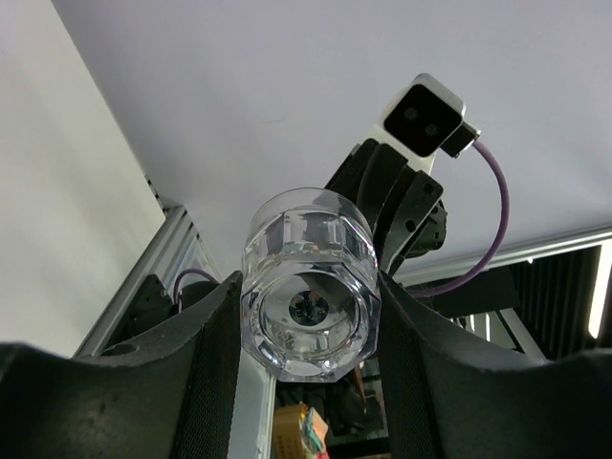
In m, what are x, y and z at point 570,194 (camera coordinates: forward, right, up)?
(0.753, 0.527, 0.074)

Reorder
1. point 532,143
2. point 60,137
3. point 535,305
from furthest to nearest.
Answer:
point 535,305 → point 532,143 → point 60,137

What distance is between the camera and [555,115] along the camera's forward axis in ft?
2.163

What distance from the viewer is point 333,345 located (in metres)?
0.126

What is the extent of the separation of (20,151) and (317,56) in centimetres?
43.7

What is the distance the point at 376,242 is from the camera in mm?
209

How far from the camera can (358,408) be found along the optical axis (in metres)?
3.926

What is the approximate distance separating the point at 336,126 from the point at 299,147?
77 millimetres

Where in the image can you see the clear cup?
(310, 287)

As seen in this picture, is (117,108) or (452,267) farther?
(452,267)

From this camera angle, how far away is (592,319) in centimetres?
276.9

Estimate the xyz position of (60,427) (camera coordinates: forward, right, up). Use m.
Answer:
(0.047, -0.032, -0.025)

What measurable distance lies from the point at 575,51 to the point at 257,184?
1.924 feet

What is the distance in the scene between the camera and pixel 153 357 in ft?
0.224

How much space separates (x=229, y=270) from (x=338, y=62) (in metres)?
0.495

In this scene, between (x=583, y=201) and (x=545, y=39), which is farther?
(x=583, y=201)

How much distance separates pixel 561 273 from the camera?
3131 millimetres

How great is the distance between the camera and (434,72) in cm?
62.0
